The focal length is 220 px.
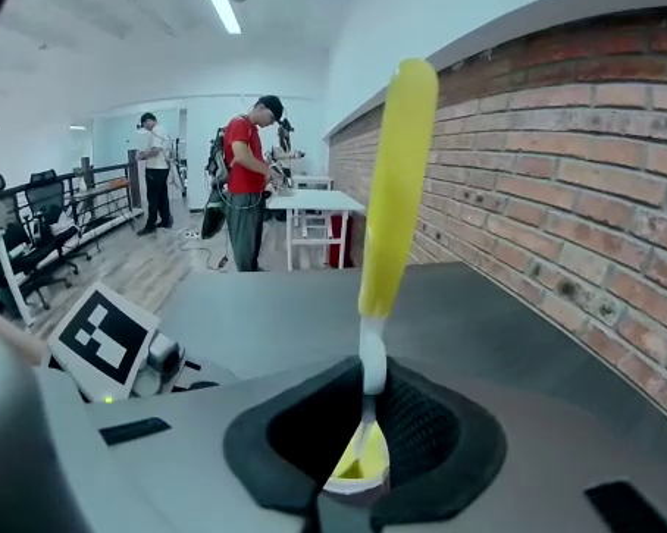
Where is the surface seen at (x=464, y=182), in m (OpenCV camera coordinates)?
(0.431, -0.279, 0.615)

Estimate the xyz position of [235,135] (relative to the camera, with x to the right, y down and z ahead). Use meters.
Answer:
(-0.657, -0.817, 1.265)

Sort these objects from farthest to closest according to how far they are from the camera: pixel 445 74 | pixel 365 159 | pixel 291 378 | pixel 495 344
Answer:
pixel 365 159 > pixel 445 74 > pixel 495 344 > pixel 291 378

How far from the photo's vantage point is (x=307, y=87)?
126.21 inches

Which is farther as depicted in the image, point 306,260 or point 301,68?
point 301,68

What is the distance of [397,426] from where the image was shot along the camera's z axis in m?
0.09

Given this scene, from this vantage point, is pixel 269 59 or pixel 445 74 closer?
pixel 445 74

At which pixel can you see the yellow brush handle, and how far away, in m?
[395, 182], 0.068 m

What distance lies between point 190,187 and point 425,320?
469.5 centimetres

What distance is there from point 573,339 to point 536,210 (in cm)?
31.0

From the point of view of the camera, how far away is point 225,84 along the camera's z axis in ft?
9.86

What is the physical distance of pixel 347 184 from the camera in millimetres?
2328

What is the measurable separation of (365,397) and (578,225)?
525mm

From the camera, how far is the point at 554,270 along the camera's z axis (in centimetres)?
34.1

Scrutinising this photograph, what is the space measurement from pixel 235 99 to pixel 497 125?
4.27m

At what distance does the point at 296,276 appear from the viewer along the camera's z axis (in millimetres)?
541

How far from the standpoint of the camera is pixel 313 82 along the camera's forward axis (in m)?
3.17

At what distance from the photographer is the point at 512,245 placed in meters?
0.46
